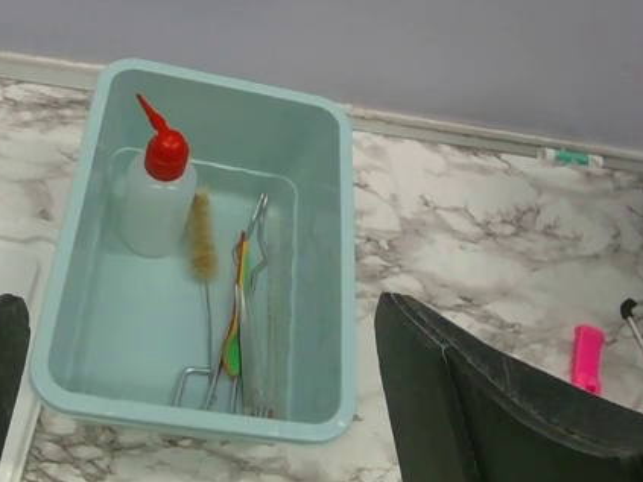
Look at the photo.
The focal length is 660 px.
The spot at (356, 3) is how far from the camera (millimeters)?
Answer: Roughly 644 mm
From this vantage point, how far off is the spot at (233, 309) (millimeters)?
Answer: Roughly 595 mm
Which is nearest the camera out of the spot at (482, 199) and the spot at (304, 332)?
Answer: The spot at (304, 332)
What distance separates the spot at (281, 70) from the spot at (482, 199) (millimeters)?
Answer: Roughly 268 mm
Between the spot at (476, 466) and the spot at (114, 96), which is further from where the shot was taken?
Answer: The spot at (114, 96)
